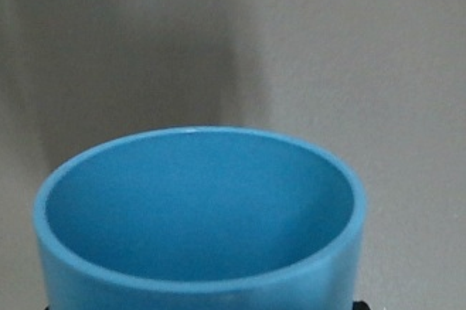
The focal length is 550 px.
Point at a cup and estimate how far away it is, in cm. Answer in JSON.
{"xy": [201, 247], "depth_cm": 17.6}
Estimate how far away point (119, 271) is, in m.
0.165
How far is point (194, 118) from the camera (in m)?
0.224
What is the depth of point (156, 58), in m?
0.218
